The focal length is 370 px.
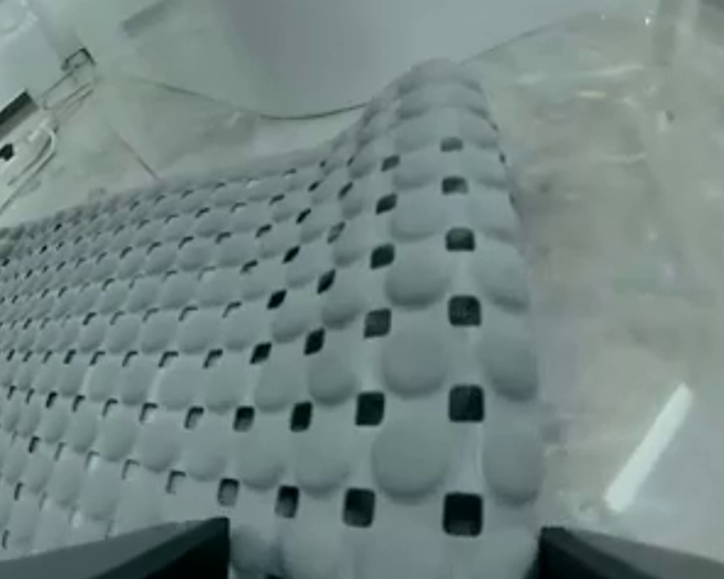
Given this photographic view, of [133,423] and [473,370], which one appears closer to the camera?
[473,370]

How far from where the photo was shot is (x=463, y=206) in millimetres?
133

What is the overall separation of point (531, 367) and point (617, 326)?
0.059 m

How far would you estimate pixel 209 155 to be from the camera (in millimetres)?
308

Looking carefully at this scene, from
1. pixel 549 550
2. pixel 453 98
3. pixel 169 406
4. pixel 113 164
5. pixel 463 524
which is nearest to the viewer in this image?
pixel 549 550

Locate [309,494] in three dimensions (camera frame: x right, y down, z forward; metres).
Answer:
(-0.016, 0.059, 0.096)

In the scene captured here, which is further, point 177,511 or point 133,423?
point 133,423

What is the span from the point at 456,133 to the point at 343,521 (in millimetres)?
159

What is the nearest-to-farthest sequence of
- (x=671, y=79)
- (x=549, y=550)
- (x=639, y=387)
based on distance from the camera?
(x=549, y=550) → (x=639, y=387) → (x=671, y=79)

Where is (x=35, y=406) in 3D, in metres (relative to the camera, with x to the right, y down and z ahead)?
(-0.199, 0.063, 0.174)

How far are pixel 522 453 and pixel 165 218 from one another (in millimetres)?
269

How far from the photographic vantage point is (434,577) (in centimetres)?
7.1

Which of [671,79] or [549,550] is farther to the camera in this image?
[671,79]

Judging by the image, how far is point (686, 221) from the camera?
6.03 inches

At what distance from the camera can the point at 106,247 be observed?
25.7 centimetres

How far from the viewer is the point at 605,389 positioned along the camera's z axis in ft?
0.378

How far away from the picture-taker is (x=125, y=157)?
0.378m

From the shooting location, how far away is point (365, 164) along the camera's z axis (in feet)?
0.596

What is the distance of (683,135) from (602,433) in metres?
0.225

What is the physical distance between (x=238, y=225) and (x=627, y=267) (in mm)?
208

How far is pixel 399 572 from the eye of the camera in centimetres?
7.4

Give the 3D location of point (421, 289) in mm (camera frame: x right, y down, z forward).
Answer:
(19, 0, 119)

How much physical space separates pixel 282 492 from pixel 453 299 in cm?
8.2
